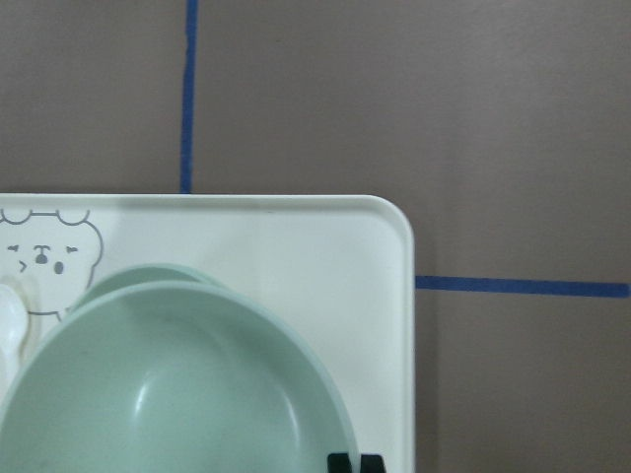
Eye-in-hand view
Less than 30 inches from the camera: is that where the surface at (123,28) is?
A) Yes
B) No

A)

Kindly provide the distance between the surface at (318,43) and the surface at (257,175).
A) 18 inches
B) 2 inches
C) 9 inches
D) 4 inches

D)

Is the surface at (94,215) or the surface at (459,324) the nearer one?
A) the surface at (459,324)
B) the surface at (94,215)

A)

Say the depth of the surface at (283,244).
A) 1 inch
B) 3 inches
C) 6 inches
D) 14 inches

D)

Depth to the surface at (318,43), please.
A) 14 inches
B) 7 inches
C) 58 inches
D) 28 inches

A)

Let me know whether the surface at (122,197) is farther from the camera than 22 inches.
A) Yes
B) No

B)

